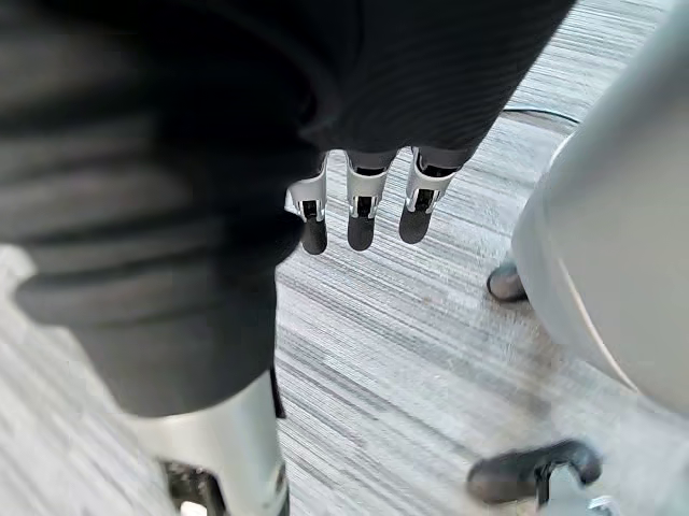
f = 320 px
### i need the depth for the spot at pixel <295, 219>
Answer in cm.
The camera sees the spot at pixel <295, 219> at a depth of 6.7 centimeters.

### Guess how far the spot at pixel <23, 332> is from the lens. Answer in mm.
From where the picture was taken, the spot at pixel <23, 332> is about 897 millimeters away.

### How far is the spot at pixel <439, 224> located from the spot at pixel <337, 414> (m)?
The direct distance between the spot at pixel <439, 224> and the spot at pixel <337, 414> works out to 0.373 meters.

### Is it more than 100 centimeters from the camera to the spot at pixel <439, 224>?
no

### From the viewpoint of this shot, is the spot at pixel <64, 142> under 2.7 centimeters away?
no

